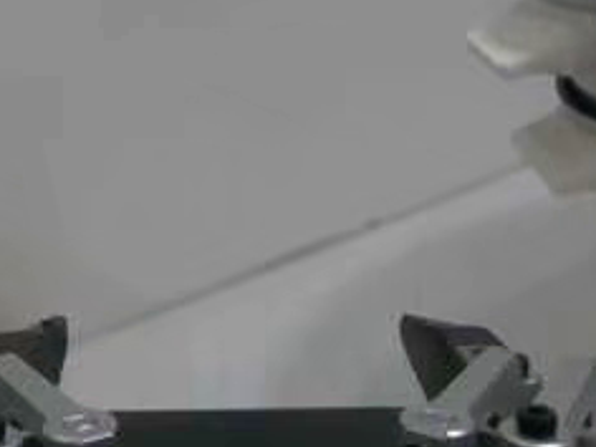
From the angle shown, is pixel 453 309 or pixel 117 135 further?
pixel 117 135

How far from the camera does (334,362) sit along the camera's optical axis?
22.71 inches

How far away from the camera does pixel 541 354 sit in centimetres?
50.7

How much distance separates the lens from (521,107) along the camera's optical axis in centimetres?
72.2

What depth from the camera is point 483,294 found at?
0.59m

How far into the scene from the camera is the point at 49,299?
0.74 metres

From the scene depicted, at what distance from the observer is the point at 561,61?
36.4 cm

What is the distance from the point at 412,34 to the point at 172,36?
0.20 metres

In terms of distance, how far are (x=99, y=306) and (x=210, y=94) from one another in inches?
8.61

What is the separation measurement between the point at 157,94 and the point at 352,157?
17.5 cm

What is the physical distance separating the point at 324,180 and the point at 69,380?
0.27 meters

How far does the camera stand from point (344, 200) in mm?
735

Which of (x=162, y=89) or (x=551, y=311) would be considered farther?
(x=162, y=89)

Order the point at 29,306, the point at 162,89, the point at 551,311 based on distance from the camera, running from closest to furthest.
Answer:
the point at 551,311
the point at 162,89
the point at 29,306

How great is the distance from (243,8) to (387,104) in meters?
0.15

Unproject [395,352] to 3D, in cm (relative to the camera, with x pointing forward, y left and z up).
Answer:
(56.1, -6.1, -8.2)

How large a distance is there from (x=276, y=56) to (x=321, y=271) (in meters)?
0.18

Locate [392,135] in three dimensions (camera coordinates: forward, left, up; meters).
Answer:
(0.719, -0.078, 0.076)

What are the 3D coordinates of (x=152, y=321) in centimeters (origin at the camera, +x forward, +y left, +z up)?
(73.7, 13.0, -8.6)

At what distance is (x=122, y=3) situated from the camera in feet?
2.14

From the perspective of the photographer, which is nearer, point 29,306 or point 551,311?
point 551,311

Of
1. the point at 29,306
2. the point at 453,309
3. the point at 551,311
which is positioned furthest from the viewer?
the point at 29,306

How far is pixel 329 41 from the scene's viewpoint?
0.68 metres
